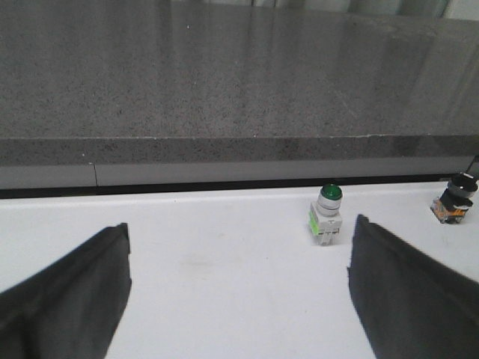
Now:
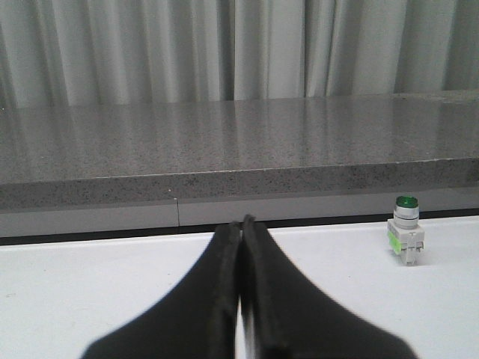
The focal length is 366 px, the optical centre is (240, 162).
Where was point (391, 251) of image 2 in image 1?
[309, 228]
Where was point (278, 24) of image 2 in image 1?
out of view
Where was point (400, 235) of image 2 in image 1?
[320, 222]
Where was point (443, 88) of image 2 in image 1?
[397, 10]
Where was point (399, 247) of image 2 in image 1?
[317, 231]
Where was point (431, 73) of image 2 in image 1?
out of view
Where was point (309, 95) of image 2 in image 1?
[257, 3]
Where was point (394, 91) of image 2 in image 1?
[348, 9]
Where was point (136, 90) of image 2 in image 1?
out of view
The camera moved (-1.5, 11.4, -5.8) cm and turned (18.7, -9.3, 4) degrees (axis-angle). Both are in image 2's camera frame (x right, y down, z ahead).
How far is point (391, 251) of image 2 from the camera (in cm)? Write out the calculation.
In image 1: (309, 228)
Lens distortion: small
Without the rotation = (309, 228) rotated by (-18.7, 9.3, -4) degrees = (397, 363)
Parallax in y = 363 - 251 = 112 px
Pixels from centre = 363 - 162 = 201 px
Depth = (focal length × move down - pixels from centre × move ahead) / parallax = (366 × 11.4 - 201 × (-5.8)) / 112 = (4172.4 - (-1165.8)) / 112 = 5338.2 / 112 = 47.7 cm
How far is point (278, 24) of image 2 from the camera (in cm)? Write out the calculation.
In image 1: out of view, so can't triangulate
Depth ≈ 107.2 cm
